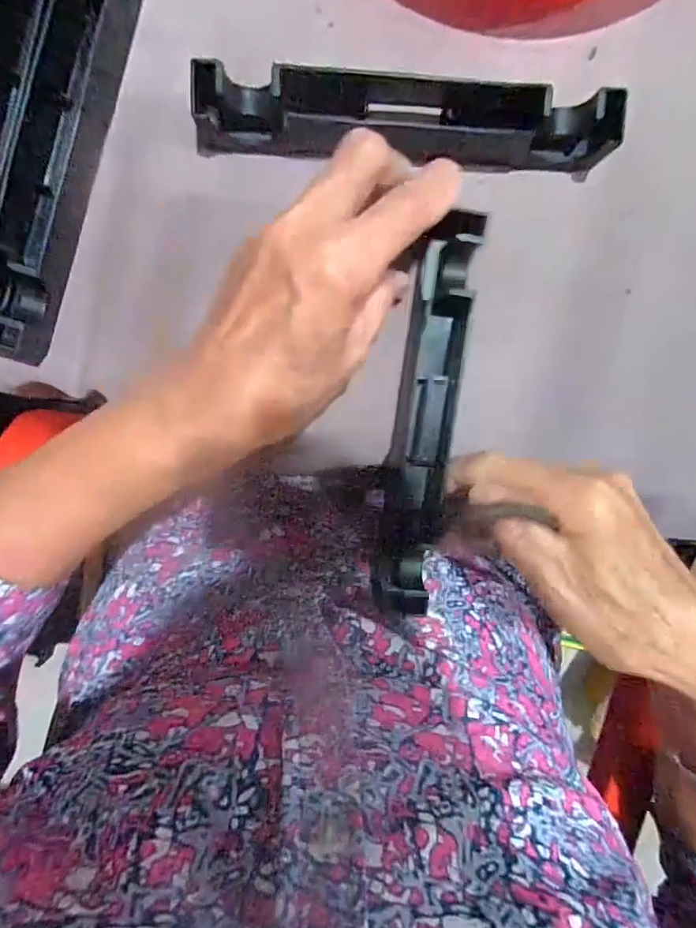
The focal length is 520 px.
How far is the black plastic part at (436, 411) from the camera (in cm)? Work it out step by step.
Edge pixels: (453, 211), (395, 610)
Actual span ~ 21.2 cm
Span in pixels = sqrt((453 - 395)**2 + (610 - 211)**2) = 403 px
Distance from the camera = focal length * actual span / span in pixels = 520 * 21.2 / 403 = 27.4 cm
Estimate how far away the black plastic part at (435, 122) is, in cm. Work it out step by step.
Edge pixels: (192, 105), (624, 133)
Actual span ~ 20.5 cm
Span in pixels = sqrt((624 - 192)**2 + (133 - 105)**2) = 433 px
Distance from the camera = focal length * actual span / span in pixels = 520 * 20.5 / 433 = 24.6 cm
